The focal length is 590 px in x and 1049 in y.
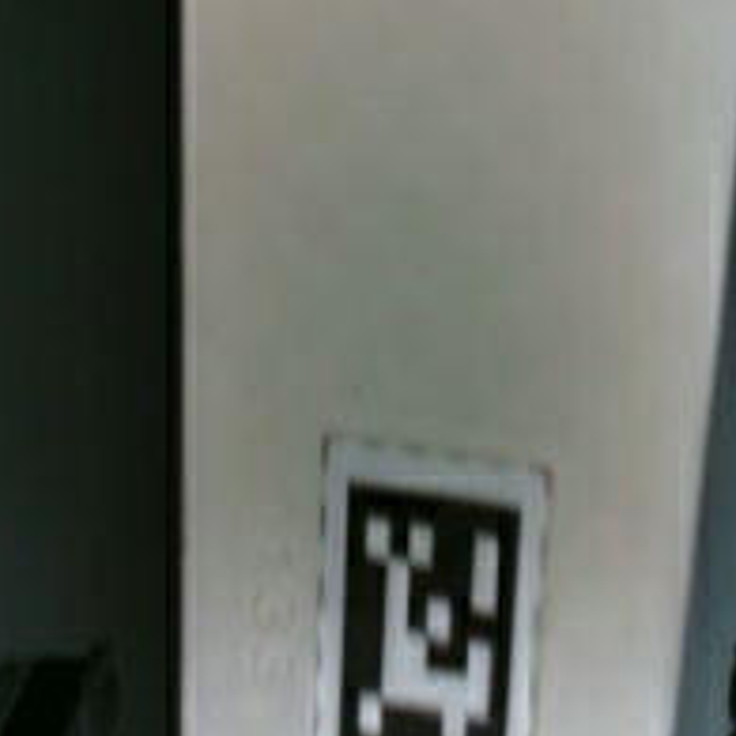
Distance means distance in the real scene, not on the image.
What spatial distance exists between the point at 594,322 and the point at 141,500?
0.08 m

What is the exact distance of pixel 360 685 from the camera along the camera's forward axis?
0.07 metres

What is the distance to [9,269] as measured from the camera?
0.10 m

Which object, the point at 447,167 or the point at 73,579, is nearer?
the point at 447,167

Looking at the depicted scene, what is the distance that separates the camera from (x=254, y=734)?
0.07 metres

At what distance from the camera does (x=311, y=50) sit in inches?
2.42

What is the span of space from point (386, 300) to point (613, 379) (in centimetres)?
2.5

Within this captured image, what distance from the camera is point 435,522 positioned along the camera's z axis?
66 millimetres

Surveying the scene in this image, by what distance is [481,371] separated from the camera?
64 mm

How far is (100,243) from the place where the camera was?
0.10m

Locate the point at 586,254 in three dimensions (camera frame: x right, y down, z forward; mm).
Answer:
(23, -7, 62)

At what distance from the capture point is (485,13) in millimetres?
60

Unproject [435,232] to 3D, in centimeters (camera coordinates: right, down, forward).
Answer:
(0.7, -0.8, 6.2)

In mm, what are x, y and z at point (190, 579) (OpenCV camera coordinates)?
(-20, 14, 69)

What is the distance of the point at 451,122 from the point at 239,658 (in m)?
0.04

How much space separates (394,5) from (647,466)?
0.126 feet

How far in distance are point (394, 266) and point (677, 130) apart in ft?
0.10

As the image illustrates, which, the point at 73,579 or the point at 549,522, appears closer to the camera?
the point at 549,522

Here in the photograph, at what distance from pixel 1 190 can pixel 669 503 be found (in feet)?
0.33

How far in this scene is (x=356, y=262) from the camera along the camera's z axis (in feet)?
0.21

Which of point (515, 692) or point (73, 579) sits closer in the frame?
point (515, 692)
